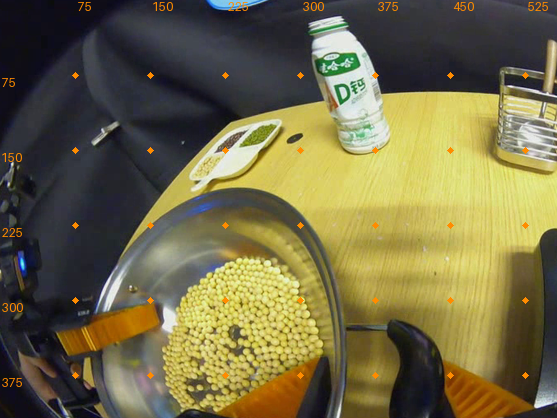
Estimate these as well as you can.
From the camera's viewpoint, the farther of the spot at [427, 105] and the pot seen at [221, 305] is the spot at [427, 105].
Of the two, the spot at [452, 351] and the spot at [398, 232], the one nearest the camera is the spot at [452, 351].
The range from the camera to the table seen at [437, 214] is 207 mm.
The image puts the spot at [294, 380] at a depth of 101 mm.
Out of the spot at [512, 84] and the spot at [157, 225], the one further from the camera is the spot at [512, 84].
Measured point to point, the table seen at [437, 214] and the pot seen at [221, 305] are 227 mm apart.
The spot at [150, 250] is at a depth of 263 mm.
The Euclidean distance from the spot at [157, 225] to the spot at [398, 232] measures 241 mm.
